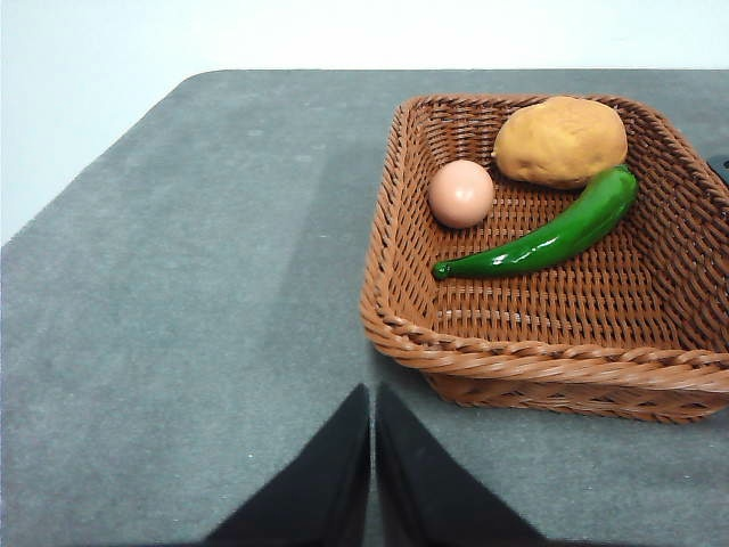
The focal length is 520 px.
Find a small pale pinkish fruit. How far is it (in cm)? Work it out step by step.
Location: (461, 193)
Opposite edges: (461, 160), (461, 228)
Apparent size = 228 - 160 = 68 px
Actual size ~ 4.7 cm
Distance = focal length * actual size / apparent size = 520 * 4.7 / 68 = 35.9 cm
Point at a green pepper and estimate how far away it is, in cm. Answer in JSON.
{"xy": [548, 238], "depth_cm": 30.5}
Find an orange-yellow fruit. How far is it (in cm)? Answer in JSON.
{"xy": [559, 140], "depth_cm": 35.3}
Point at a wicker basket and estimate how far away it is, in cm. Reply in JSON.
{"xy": [535, 353], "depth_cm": 19.9}
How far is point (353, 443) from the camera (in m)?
0.092
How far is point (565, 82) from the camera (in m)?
0.632
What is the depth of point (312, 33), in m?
0.660
